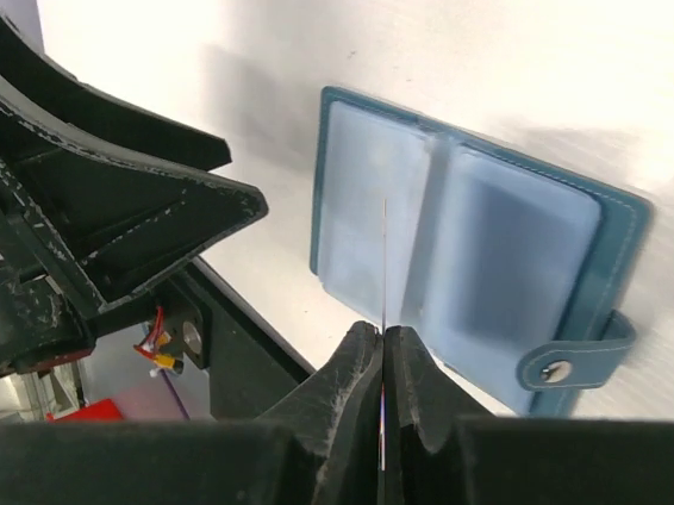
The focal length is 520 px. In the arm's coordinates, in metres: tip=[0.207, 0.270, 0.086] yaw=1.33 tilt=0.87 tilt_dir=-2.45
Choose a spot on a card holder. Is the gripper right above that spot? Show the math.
Card holder: pixel (475, 245)
Where the gripper would land: (510, 269)
Gap right in the image ≈ -0.016 m
Gap up in the image ≈ 0.005 m
Image right, in the arm's axes = (cos(yaw), sin(yaw)) = (cos(1.33), sin(1.33)) = (0.238, 0.971)
Image up, in the arm's axes = (-sin(yaw), cos(yaw)) = (-0.971, 0.238)
Move = gap right × image right + gap up × image up = -0.016 × (0.238, 0.971) + 0.005 × (-0.971, 0.238) = (-0.009, -0.014) m
New position = tip + move = (0.207, 0.270) + (-0.009, -0.014) = (0.198, 0.256) m
Distance to move = √((-0.009)² + (-0.014)²) = 0.017 m
Lined up (within 0.02 m)? 0.017 < 0.02, so yes
